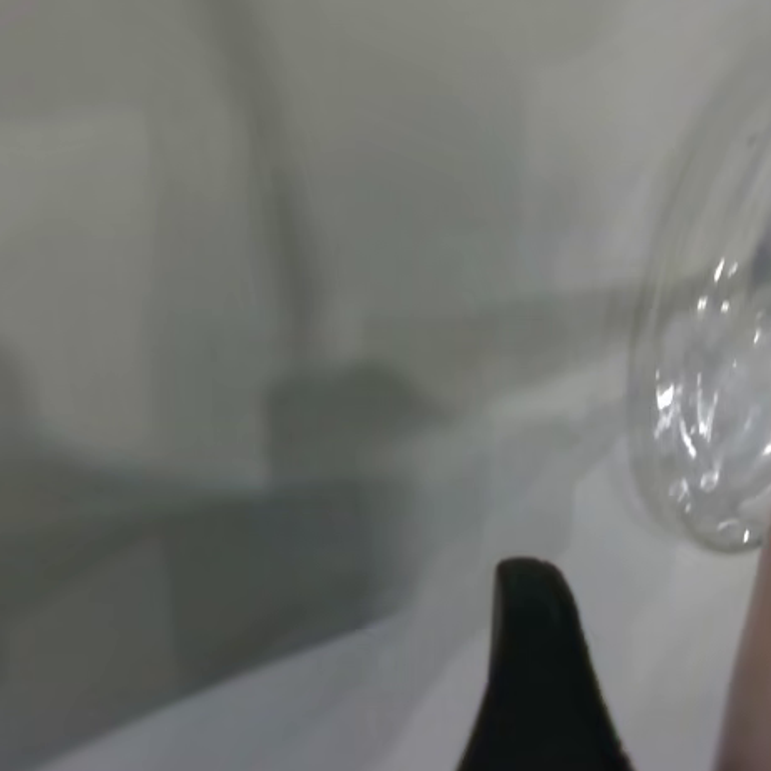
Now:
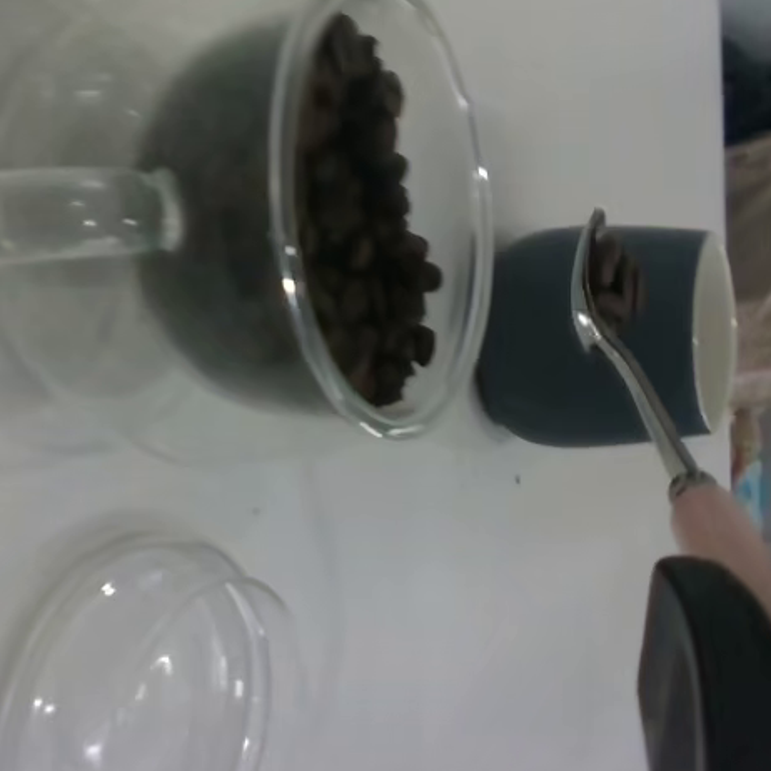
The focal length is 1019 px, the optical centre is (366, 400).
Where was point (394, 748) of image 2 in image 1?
out of view
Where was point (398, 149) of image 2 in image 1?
out of view
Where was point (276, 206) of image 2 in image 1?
out of view
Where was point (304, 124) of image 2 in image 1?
out of view
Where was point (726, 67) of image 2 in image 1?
out of view
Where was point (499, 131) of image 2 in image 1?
out of view
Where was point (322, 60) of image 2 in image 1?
out of view
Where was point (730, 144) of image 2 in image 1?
out of view
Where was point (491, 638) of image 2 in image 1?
out of view
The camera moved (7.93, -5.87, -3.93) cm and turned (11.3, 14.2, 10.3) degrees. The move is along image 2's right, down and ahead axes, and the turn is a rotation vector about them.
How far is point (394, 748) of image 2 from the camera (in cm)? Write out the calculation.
Same point in image 1: out of view, so can't triangulate
Estimated depth ≈ 36.0 cm
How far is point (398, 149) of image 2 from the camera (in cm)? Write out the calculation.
Same point in image 1: out of view, so can't triangulate
Estimated depth ≈ 22.4 cm
